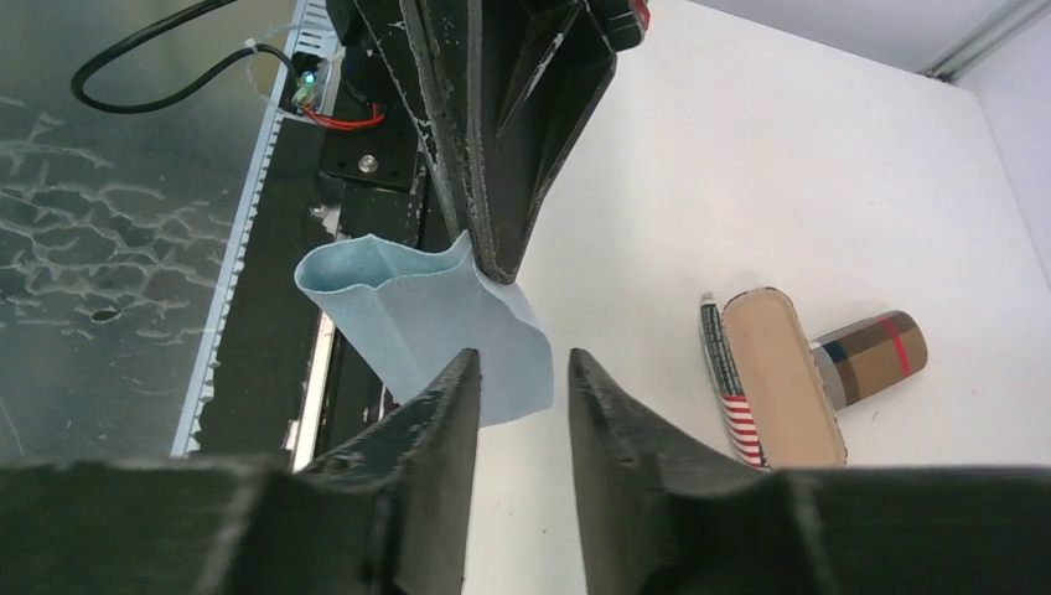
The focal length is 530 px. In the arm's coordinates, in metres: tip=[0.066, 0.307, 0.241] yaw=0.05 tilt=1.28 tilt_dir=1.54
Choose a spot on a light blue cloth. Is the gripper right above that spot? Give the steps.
Light blue cloth: at (414, 304)
Going straight down, the gripper lands at: (511, 370)
Gap right in the picture ~ -0.031 m
Gap up in the picture ~ 0.013 m
Picture right, in the arm's axes = (cos(yaw), sin(yaw)) = (cos(0.05), sin(0.05)) = (0.999, 0.050)
Picture up, in the arm's axes = (-sin(yaw), cos(yaw)) = (-0.050, 0.999)
Move = gap right * picture right + gap up * picture up = -0.031 * (0.999, 0.050) + 0.013 * (-0.050, 0.999) = (-0.032, 0.011) m
Goal = tip + move = (0.066, 0.307) + (-0.032, 0.011) = (0.034, 0.318) m
Distance to move = sqrt((-0.032)**2 + 0.011**2) = 0.034 m
Lined up (within 0.02 m)? 0.034 >= 0.02, so no
